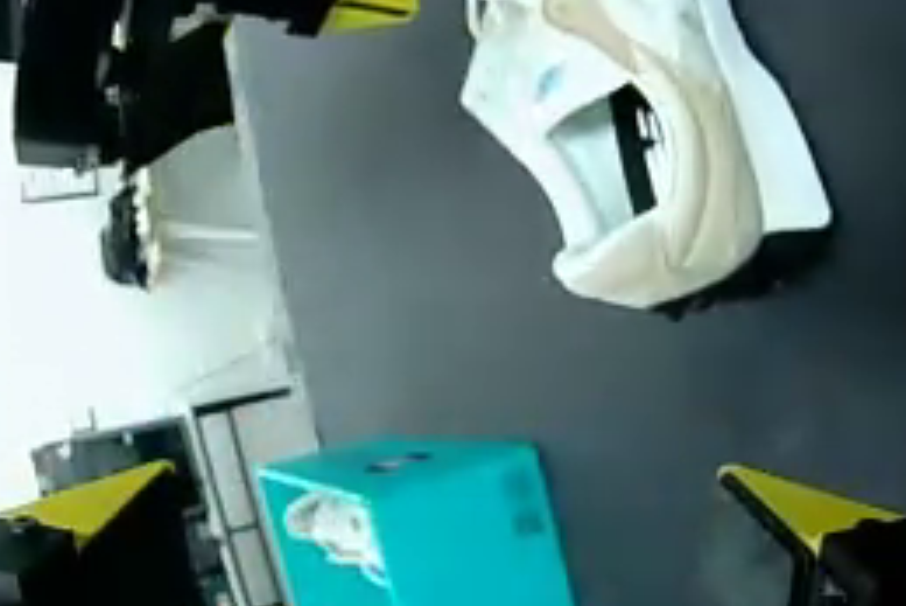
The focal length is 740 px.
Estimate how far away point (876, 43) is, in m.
0.270
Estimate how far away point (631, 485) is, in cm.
44.0
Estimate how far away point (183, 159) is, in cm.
342.8
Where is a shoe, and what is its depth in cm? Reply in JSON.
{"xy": [652, 96], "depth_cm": 28.8}
